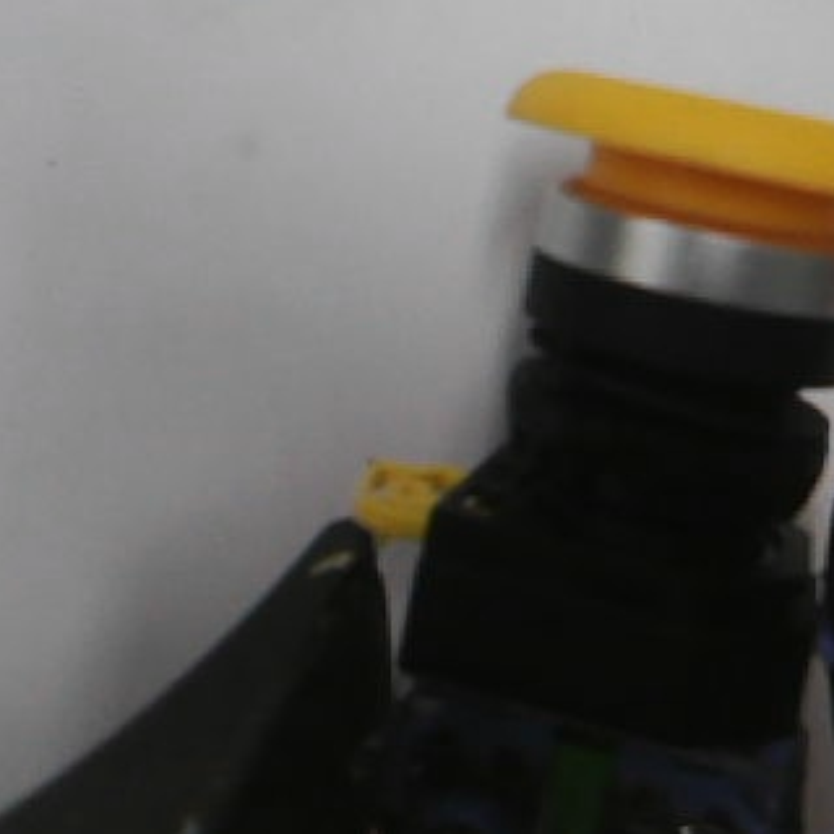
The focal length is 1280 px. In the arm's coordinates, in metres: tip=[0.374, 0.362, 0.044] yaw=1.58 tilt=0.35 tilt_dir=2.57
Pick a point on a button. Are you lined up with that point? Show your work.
Button: pixel (684, 366)
Where the gripper would land: (628, 608)
Error right in the picture ≈ 0.002 m
Error up in the picture ≈ 0.024 m
Picture right, in the arm's axes = (cos(yaw), sin(yaw)) = (cos(1.58), sin(1.58)) = (-0.009, 1.000)
Picture up, in the arm's axes = (-sin(yaw), cos(yaw)) = (-1.000, -0.009)
Move = error right × picture right + error up × picture up = 0.002 × (-0.009, 1.000) + 0.024 × (-1.000, -0.009) = (-0.024, 0.002) m
Target = tip + move = (0.374, 0.362) + (-0.024, 0.002) = (0.350, 0.364) m
Distance to move = √((-0.024)² + 0.002²) = 0.024 m
Lined up (within 0.02 m)? 0.024 ≥ 0.02, so no
